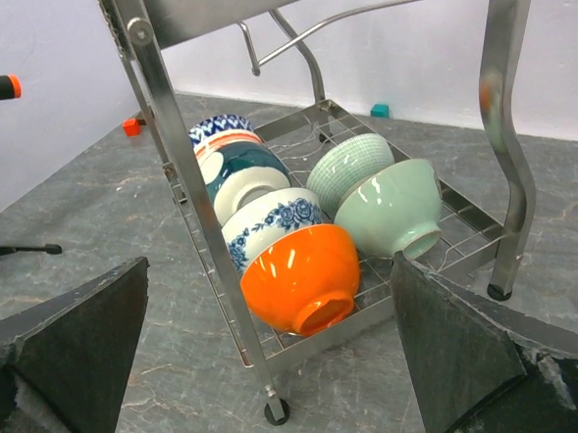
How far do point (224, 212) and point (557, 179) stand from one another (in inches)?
17.03

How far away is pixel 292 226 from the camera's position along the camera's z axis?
397mm

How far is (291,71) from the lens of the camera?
2.680ft

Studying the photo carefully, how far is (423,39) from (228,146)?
0.384 metres

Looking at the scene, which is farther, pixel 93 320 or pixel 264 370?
pixel 264 370

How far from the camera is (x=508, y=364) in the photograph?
7.7 cm

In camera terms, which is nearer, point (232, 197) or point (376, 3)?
point (232, 197)

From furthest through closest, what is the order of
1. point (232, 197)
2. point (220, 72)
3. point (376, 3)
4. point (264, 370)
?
point (220, 72) > point (376, 3) > point (232, 197) > point (264, 370)

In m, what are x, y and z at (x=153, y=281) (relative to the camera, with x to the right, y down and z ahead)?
(-0.176, 0.085, 0.544)

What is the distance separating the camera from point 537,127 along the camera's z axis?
650 millimetres

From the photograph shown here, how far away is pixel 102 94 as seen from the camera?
933mm

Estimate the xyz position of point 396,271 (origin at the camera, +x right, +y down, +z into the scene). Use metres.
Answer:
(0.036, 0.019, 0.144)

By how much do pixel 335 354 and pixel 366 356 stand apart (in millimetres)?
31

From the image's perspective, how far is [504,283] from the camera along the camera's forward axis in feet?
1.414

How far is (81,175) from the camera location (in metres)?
0.775

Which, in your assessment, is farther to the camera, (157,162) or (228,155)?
(157,162)

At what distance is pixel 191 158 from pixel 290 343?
30.0cm

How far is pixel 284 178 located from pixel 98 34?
26.34 inches

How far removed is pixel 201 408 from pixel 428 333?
353mm

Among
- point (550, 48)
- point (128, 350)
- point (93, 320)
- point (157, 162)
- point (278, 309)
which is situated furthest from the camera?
point (157, 162)

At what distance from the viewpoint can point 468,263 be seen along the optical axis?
407 mm

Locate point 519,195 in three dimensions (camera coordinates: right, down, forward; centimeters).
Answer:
(18.7, -1.7, 35.0)

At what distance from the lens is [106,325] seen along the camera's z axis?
4.28 inches
